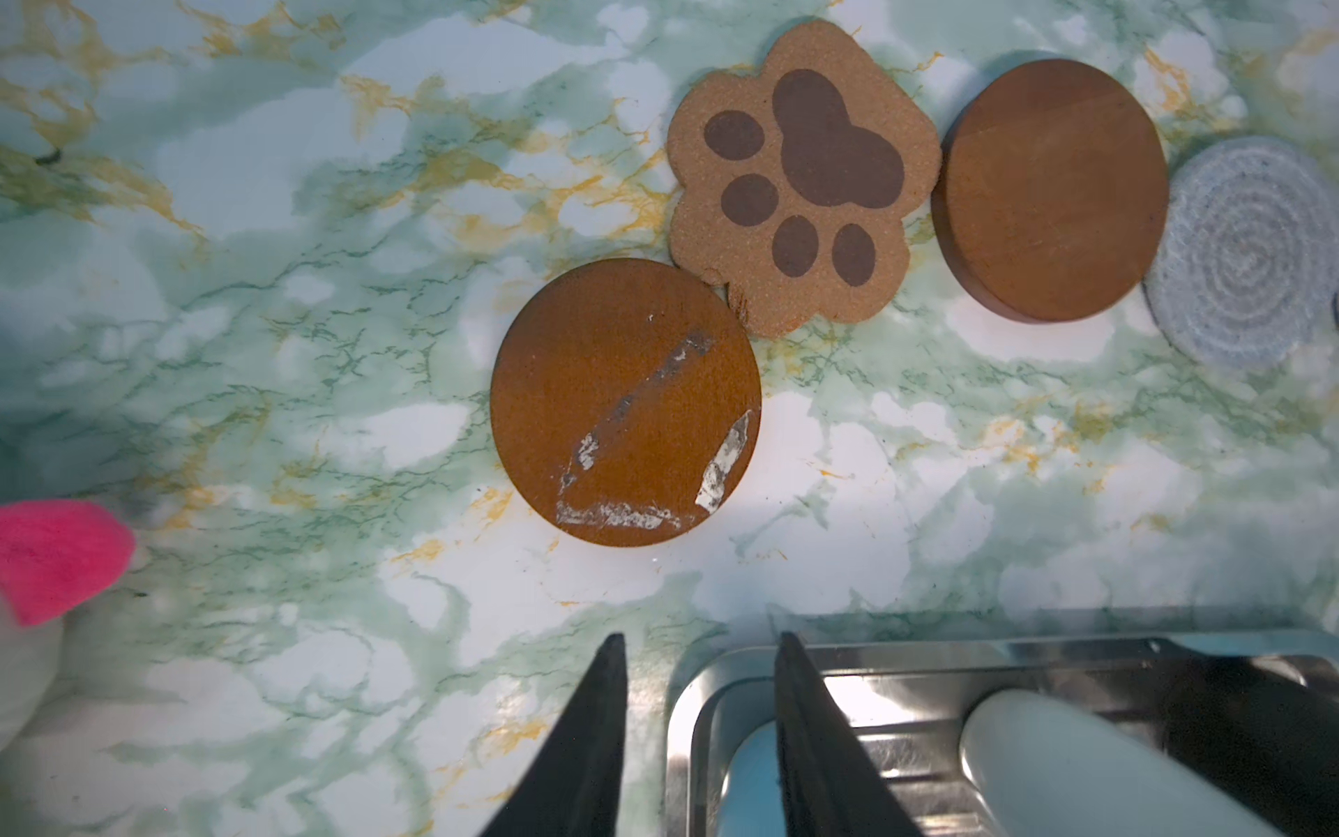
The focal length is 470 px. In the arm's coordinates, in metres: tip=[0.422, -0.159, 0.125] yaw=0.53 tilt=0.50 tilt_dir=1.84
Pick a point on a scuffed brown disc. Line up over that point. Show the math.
Scuffed brown disc: pixel (626, 402)
Spot straight below the gripper: (657, 524)
Error right in the picture ~ -0.013 m
Error up in the picture ~ 0.048 m
Picture right, in the arm's axes = (cos(yaw), sin(yaw)) = (cos(0.53), sin(0.53)) = (0.863, 0.506)
Picture up, in the arm's axes = (-sin(yaw), cos(yaw)) = (-0.506, 0.863)
Move = error right * picture right + error up * picture up = -0.013 * (0.863, 0.506) + 0.048 * (-0.506, 0.863) = (-0.036, 0.035) m
Target = tip + move = (0.422, -0.159) + (-0.036, 0.035) = (0.386, -0.124) m
Length of the move = sqrt((-0.036)**2 + 0.035**2) = 0.050 m
Lined up to begin with (within 0.02 m)? 0.050 >= 0.02, so no
